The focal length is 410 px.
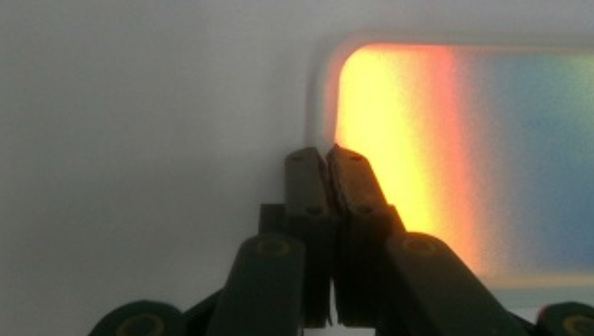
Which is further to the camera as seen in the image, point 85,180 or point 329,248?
point 85,180

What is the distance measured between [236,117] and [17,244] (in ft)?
0.221

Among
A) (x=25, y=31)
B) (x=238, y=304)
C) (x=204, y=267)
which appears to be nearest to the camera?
(x=238, y=304)

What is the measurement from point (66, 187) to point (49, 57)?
0.033m

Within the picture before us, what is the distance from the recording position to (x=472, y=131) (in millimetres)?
100

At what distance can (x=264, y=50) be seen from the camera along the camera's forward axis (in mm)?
105

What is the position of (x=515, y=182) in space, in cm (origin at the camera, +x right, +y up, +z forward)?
(5.5, -0.3, 10.4)

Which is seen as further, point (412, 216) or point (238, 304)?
point (412, 216)

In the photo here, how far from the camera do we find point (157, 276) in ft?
0.379

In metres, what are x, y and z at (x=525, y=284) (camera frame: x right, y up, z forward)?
(0.064, -0.033, 0.118)

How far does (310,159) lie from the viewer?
0.092 meters

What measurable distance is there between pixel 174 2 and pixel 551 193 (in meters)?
0.107

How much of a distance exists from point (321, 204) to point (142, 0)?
67 millimetres

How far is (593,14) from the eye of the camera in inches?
4.53

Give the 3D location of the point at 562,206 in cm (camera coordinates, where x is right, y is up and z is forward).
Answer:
(7.0, -1.0, 11.0)

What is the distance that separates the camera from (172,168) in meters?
0.109

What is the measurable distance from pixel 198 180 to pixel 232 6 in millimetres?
46

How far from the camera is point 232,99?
107 millimetres

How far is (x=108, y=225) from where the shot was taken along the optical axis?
110mm

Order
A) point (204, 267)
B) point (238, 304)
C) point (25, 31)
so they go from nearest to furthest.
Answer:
1. point (238, 304)
2. point (25, 31)
3. point (204, 267)

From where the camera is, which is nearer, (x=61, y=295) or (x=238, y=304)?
(x=238, y=304)

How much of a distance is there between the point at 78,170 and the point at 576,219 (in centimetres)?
13.3

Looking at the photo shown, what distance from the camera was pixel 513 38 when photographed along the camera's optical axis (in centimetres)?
11.2
